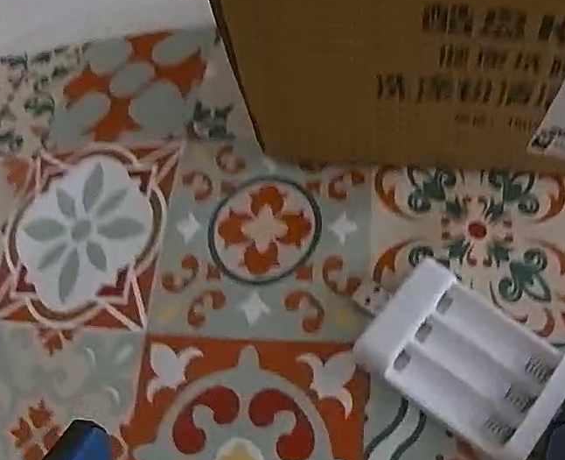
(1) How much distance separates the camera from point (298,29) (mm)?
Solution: About 172 mm.
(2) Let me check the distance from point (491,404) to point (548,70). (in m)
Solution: About 0.122 m.
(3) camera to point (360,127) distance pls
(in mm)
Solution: About 217 mm.
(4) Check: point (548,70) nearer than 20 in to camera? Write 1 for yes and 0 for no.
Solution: 1
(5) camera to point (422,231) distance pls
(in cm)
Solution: About 22.4 cm.
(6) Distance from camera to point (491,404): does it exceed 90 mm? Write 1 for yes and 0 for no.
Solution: 1
